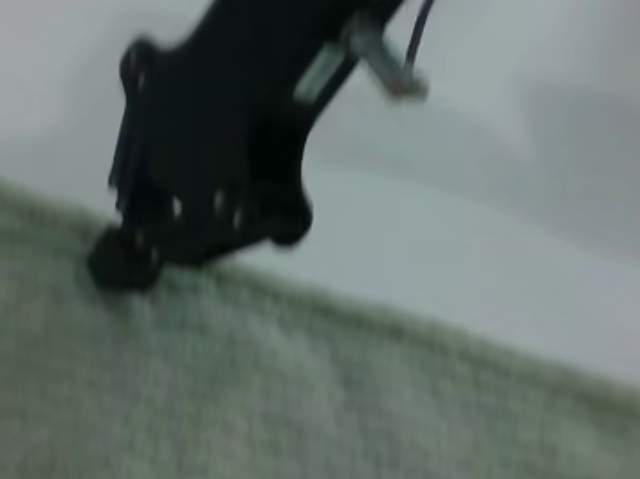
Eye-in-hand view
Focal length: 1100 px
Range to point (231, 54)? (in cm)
30.6cm

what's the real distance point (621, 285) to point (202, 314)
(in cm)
17.6cm

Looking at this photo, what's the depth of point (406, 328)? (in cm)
38.5cm

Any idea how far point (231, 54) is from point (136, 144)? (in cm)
5.0cm

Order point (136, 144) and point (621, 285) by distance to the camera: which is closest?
point (136, 144)

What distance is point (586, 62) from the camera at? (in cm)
57.8cm

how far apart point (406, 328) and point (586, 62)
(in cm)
25.3cm

